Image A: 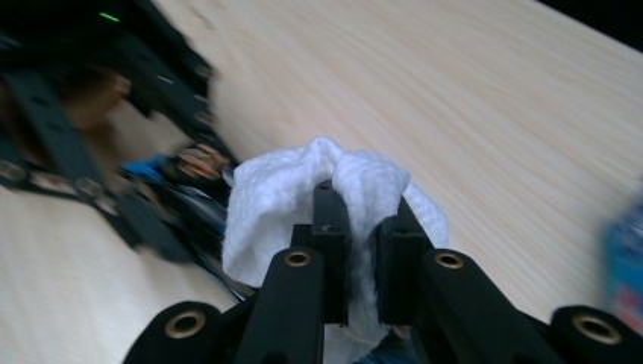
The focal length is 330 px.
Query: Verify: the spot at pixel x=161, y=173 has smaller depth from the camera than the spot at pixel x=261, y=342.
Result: no
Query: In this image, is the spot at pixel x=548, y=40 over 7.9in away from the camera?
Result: yes
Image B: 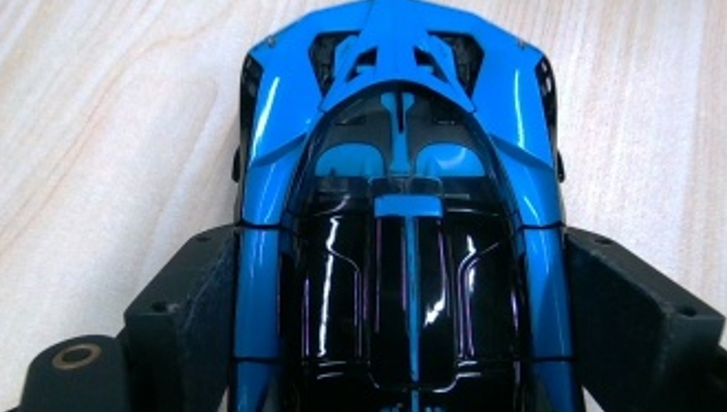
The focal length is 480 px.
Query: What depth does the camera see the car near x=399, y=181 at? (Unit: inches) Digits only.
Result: 3.2
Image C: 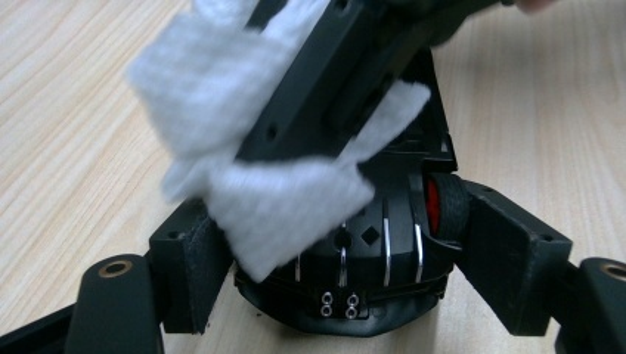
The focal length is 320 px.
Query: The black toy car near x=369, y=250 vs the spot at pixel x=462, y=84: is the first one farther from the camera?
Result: no
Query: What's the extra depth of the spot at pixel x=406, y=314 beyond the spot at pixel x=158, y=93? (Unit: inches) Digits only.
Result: 0.8
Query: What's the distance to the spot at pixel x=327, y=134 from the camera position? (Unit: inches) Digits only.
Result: 2.8
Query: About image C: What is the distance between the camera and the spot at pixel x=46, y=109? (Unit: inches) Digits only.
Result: 6.1
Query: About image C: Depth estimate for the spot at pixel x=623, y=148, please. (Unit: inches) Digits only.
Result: 5.5
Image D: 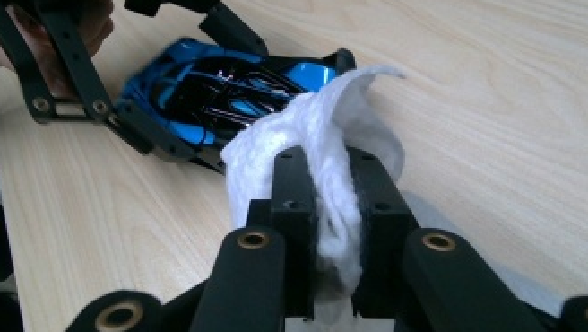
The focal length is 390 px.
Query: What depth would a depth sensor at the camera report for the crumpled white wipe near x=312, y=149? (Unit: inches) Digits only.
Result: 3.7
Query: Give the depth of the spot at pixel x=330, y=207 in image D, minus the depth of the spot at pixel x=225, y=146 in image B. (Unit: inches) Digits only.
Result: -1.6
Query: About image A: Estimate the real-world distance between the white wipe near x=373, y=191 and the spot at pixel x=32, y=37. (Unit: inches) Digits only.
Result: 5.2
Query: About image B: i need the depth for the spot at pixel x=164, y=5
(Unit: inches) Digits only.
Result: 5.4
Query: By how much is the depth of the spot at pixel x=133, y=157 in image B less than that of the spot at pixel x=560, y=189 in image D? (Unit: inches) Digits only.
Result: 0.9
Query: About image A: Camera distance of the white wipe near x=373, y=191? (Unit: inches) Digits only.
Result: 3.3
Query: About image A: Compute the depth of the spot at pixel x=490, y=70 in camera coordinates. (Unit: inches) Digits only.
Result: 11.5
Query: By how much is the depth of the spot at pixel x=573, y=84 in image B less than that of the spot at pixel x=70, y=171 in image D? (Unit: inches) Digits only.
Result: 4.4
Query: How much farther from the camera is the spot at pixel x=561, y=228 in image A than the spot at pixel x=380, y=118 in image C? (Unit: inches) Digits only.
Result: 4.5
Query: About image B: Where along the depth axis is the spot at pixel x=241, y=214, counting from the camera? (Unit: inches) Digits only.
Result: 3.3
